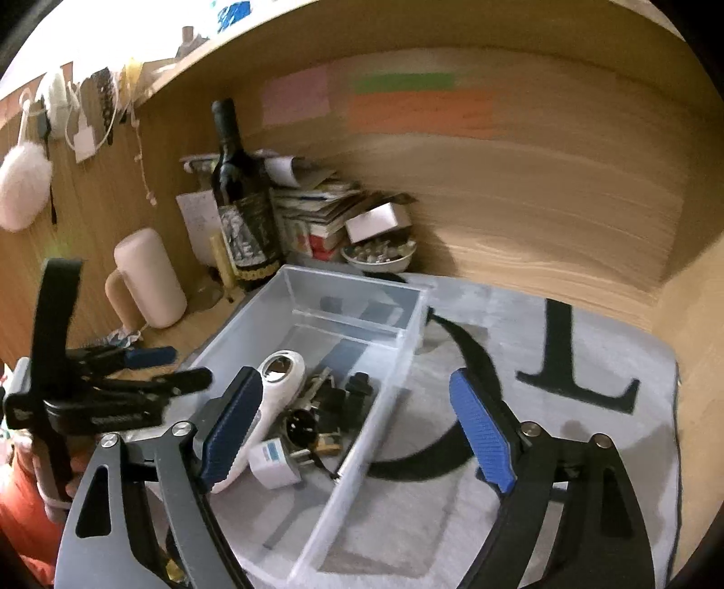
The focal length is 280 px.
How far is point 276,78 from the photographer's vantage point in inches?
13.88

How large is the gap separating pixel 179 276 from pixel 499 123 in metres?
0.56

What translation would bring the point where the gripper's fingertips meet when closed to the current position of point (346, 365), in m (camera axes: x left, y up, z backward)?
(0.010, -0.030, -0.156)

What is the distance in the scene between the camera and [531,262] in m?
0.35

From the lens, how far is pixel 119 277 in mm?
290

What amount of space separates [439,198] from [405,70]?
0.20m

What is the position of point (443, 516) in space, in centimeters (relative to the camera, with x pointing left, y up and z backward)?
(-6.7, -16.2, -15.6)

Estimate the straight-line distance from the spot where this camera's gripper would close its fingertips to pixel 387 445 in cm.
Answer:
12.2

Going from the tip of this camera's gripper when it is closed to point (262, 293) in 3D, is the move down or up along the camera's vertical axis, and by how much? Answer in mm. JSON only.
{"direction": "up", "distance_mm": 44}

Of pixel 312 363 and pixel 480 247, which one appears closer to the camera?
pixel 312 363

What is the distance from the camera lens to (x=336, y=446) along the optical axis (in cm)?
20.3

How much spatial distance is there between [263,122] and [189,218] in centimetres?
22.2

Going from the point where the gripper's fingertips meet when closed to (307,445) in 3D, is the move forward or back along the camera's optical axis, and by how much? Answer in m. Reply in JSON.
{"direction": "forward", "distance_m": 0.067}

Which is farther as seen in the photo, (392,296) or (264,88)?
(264,88)

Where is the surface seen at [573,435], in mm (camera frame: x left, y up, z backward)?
(-204, -126, -179)

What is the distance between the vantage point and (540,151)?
25.9cm

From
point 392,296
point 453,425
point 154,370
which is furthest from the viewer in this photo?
point 154,370

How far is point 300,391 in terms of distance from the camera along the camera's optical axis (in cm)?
24.5

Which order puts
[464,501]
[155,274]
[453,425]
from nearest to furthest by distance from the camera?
[464,501], [453,425], [155,274]

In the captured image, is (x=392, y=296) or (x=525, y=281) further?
(x=525, y=281)

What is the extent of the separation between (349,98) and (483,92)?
19.6 cm

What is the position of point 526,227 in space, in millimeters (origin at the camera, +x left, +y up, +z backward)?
(-241, 103, -329)

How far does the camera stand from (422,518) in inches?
6.21

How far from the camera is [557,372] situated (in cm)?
23.7

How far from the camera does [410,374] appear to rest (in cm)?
26.9

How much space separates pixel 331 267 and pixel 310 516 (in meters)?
0.31

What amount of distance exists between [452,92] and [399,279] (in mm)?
268
